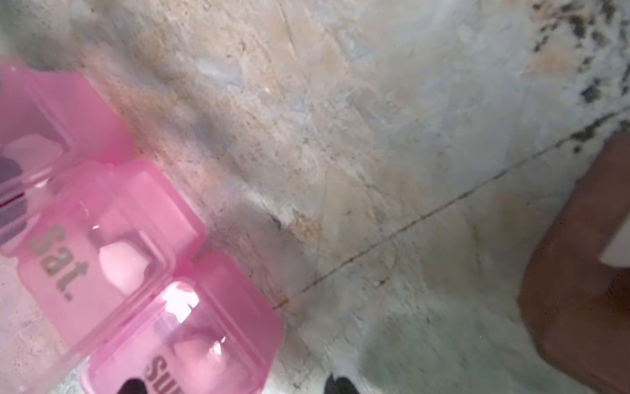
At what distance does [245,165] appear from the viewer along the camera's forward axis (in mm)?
108

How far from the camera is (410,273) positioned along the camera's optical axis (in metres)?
0.109

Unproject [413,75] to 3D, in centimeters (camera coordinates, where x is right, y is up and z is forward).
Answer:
(2.0, 2.4, 9.9)

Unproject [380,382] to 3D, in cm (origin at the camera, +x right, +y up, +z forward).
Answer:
(1.4, -4.0, 11.6)

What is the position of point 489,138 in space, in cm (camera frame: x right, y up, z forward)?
(3.4, 1.2, 10.0)

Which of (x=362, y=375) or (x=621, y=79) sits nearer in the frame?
(x=621, y=79)

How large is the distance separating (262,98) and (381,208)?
36 mm

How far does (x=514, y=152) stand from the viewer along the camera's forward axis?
100 millimetres

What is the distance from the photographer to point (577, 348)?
8.9 centimetres

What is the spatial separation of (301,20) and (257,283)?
0.061m

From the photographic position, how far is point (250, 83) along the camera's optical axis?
103mm

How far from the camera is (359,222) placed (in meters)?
0.108

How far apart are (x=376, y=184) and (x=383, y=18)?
3.4 centimetres

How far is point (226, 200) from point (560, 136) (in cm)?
7.1

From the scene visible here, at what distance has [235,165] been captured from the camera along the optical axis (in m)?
0.108

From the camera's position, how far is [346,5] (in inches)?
3.83

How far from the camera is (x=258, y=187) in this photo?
109mm

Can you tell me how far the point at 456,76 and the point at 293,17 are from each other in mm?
36

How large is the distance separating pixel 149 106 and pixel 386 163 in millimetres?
59

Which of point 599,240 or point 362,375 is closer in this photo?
point 599,240
